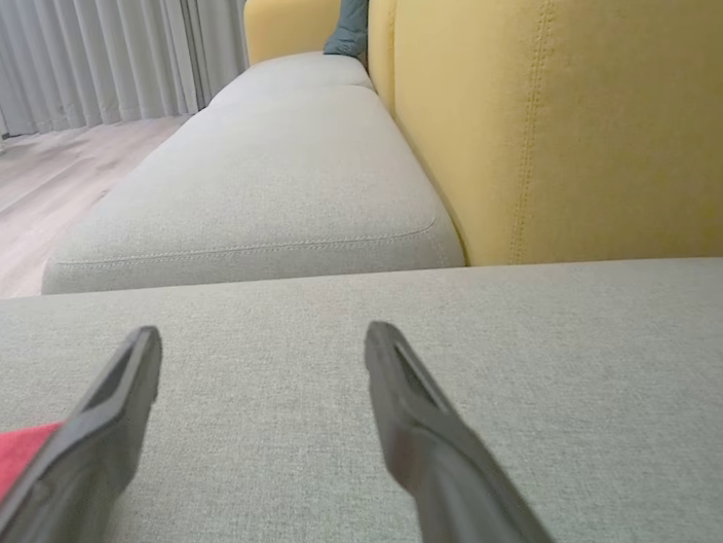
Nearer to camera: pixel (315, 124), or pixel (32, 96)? pixel (315, 124)
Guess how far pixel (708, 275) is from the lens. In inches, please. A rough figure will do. 17 inches
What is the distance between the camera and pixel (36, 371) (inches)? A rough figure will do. 12 inches
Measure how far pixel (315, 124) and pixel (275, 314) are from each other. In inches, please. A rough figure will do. 29 inches
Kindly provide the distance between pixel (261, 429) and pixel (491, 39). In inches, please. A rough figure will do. 19 inches
